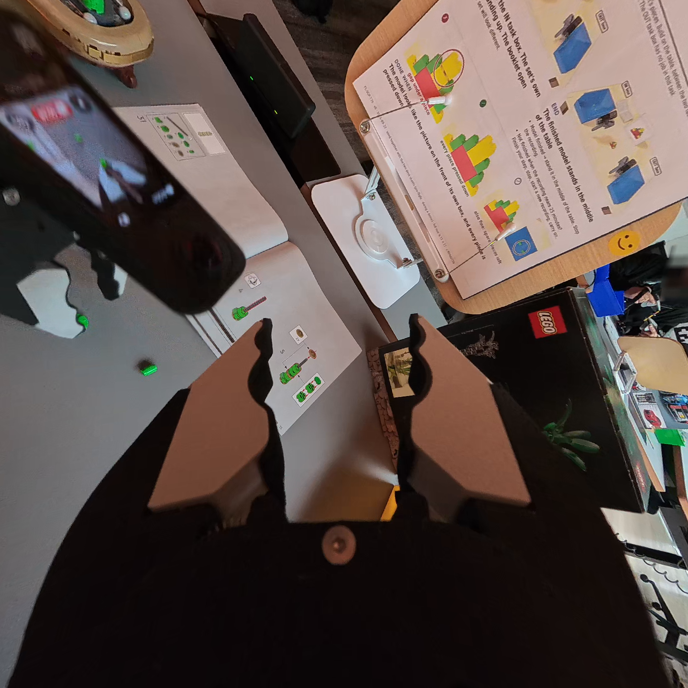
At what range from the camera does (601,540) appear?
54 mm

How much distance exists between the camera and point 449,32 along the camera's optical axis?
0.948ft

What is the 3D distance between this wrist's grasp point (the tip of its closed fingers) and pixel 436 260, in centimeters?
25.0

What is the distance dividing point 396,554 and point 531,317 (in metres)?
0.287

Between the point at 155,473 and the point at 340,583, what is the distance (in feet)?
0.156

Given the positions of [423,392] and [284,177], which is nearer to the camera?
[423,392]

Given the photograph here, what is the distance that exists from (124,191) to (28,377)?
21.6cm

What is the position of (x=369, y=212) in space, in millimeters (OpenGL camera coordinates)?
(45, 236, -517)

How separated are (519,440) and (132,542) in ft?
0.287

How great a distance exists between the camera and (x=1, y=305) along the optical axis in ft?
0.467

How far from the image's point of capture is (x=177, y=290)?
0.123m

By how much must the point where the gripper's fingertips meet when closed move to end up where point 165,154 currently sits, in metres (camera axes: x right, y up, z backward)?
(-0.200, 0.201, -0.173)

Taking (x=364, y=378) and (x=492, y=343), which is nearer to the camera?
(x=492, y=343)

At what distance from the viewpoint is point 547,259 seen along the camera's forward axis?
329 mm

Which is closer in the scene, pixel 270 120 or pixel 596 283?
pixel 270 120

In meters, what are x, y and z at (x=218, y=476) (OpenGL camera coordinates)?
(-0.028, -0.030, -0.065)

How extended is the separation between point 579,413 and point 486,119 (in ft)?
1.003

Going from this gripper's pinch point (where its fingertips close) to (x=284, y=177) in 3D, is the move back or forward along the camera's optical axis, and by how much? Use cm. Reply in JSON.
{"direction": "forward", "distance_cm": 27.2}

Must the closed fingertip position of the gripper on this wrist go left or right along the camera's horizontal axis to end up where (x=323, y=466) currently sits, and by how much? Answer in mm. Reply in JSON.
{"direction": "left", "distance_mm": 25}

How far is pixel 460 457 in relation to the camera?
0.227 ft

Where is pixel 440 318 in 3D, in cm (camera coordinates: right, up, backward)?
(19.9, 5.3, -59.5)

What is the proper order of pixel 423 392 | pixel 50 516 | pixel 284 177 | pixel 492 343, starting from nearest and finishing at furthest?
pixel 423 392 < pixel 50 516 < pixel 492 343 < pixel 284 177

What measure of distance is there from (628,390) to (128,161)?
2093mm

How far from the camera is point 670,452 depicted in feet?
5.632

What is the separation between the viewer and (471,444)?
7.2cm

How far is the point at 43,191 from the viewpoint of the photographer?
98 mm

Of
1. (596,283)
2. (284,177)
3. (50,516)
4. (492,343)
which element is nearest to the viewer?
(50,516)
